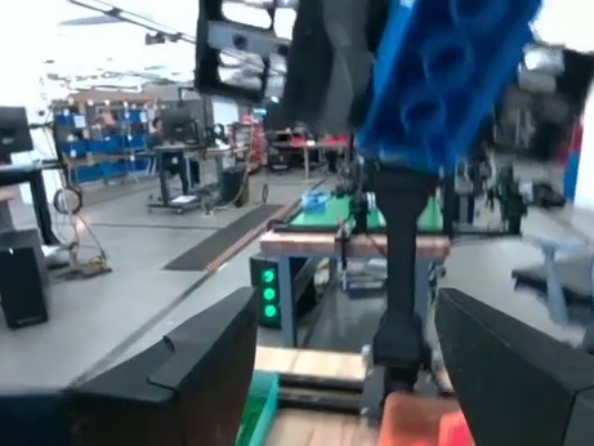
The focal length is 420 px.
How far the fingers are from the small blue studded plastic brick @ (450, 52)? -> 0.070 meters from the fingertips.
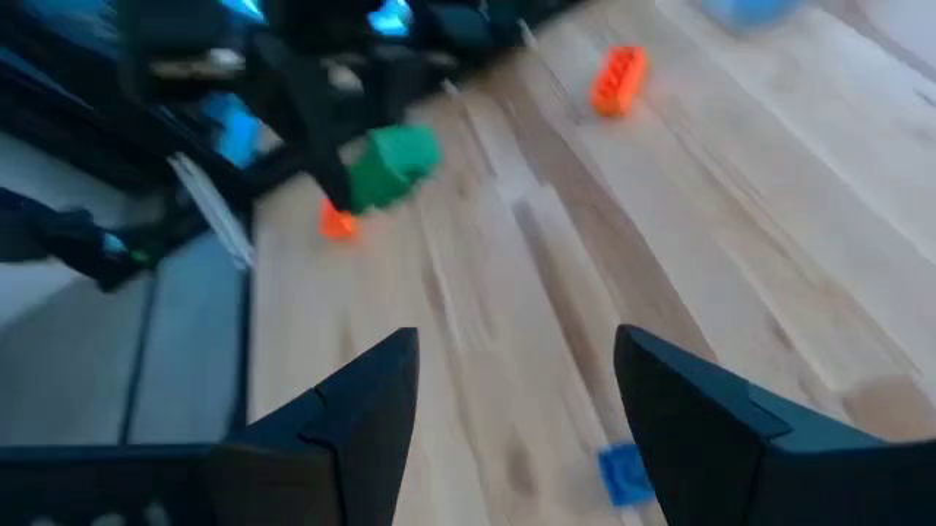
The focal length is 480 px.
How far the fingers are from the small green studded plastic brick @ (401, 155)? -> 0.153 meters from the fingertips.
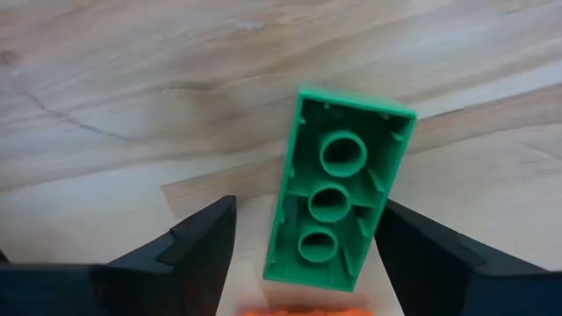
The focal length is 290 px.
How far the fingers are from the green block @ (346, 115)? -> 0.041 meters from the fingertips.
